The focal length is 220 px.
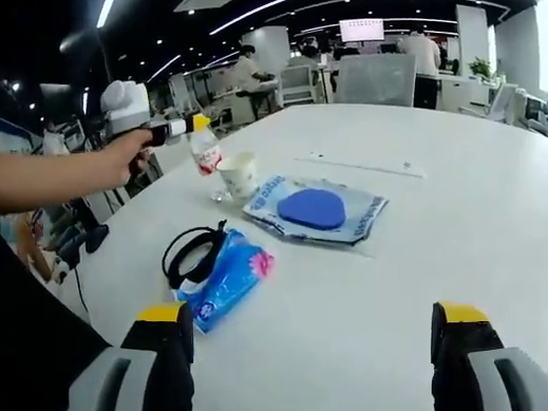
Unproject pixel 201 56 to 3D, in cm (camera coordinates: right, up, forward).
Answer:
(-209.0, 390.5, 476.9)

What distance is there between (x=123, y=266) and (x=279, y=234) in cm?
33.1

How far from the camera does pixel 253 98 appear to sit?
3.549 metres

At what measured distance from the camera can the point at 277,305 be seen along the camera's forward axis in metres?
0.236

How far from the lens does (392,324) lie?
0.176 metres

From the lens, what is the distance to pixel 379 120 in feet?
2.185

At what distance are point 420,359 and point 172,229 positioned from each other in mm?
454

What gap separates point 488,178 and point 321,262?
15.33 inches

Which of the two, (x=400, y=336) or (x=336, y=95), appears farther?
(x=336, y=95)

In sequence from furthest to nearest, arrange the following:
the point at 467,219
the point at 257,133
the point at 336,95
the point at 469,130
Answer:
the point at 336,95 > the point at 257,133 > the point at 469,130 > the point at 467,219

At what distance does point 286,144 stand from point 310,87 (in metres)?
2.486

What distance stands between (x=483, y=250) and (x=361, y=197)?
205mm

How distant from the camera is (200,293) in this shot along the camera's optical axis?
0.244 meters

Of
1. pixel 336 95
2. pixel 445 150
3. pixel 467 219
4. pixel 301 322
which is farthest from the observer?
pixel 336 95

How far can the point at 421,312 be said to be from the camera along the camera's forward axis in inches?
6.81

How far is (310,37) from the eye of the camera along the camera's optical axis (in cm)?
281.2

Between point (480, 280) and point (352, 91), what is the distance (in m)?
1.111

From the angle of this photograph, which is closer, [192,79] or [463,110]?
[463,110]

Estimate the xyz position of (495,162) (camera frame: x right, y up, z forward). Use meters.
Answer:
(0.514, 0.107, 0.323)

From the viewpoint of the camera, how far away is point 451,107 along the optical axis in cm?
186.9

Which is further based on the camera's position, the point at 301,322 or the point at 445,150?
the point at 445,150

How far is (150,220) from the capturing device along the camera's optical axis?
487 millimetres

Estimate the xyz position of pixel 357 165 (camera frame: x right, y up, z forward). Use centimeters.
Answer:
(17.5, 8.6, 44.5)
